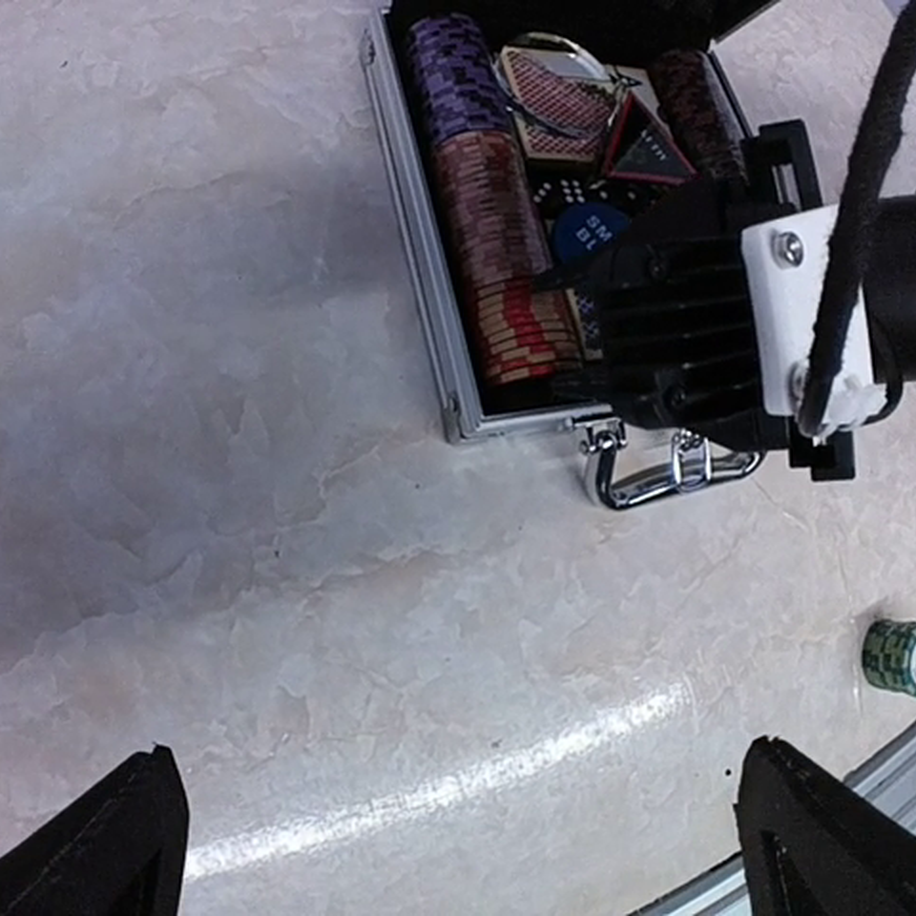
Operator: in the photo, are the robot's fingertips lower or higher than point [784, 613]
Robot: lower
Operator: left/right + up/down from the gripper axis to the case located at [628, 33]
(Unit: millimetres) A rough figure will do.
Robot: right 95 / up 158
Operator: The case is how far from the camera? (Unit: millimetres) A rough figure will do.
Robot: 300
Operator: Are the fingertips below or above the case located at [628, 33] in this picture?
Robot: below
